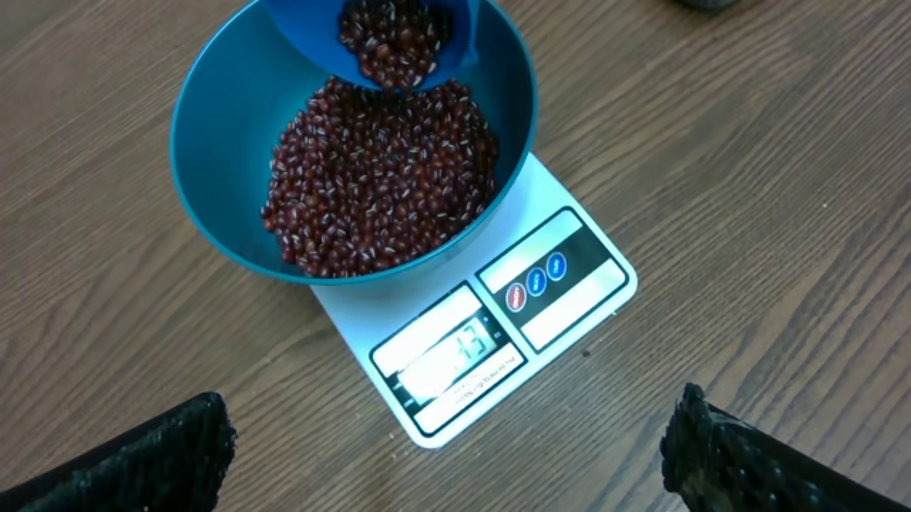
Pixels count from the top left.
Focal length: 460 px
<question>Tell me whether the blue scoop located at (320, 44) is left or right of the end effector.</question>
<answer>left</answer>
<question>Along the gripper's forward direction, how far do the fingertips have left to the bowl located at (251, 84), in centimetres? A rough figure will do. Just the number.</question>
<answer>20</answer>
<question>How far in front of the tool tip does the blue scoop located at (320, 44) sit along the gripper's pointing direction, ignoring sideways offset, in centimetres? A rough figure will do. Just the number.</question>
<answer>16</answer>
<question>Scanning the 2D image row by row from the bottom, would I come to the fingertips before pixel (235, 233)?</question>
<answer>Yes</answer>
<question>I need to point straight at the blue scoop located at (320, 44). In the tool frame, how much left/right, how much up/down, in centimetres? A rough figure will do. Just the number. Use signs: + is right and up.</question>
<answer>(-6, 7)</answer>
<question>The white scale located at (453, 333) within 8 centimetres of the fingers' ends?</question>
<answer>No</answer>
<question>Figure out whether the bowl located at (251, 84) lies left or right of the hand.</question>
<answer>left</answer>
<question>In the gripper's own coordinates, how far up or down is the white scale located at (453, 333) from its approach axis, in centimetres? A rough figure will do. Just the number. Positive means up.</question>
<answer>-8</answer>
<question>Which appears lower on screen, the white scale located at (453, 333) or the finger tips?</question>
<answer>The finger tips</answer>
